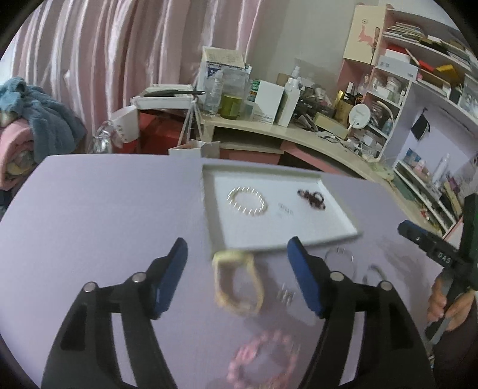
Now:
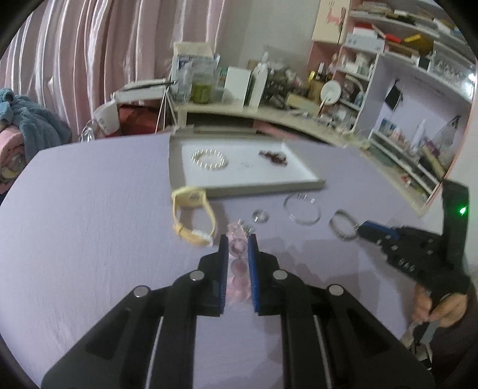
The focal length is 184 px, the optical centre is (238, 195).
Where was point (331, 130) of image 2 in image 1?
[358, 158]
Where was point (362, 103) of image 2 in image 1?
[391, 131]
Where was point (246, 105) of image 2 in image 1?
[275, 124]
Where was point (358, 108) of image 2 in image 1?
[387, 136]
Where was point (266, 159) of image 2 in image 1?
[304, 202]
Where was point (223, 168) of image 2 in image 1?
[262, 213]
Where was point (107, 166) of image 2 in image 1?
[126, 195]
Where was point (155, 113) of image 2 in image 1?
[178, 122]
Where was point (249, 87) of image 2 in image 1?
[280, 104]
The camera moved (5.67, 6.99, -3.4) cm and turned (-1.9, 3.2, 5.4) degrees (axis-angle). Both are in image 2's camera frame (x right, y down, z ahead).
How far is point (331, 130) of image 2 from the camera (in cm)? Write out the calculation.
Match in image 1: (358, 158)
Lens distortion: too large to triangulate
Depth by eye ≈ 87.4 cm
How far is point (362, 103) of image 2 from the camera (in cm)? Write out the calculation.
Match in image 1: (391, 131)
Lens distortion: too large to triangulate
Depth by eye ≈ 75.8 cm
